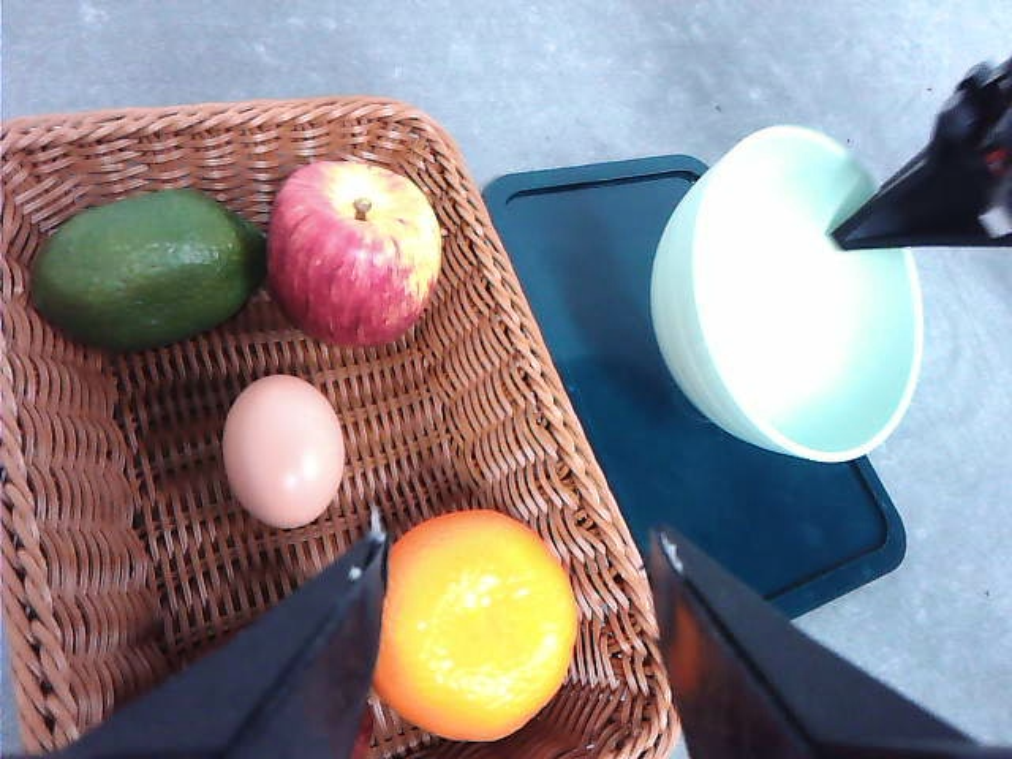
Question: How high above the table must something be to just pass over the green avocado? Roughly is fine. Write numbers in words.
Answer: Seven centimetres.

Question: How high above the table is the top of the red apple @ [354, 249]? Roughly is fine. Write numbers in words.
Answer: Eight centimetres.

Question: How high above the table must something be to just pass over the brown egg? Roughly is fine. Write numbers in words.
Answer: Five centimetres.

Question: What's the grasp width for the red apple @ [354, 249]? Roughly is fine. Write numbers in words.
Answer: Seven centimetres.

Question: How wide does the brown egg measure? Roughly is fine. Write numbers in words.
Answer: Four centimetres.

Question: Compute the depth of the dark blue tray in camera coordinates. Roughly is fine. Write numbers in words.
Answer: Forty-one centimetres.

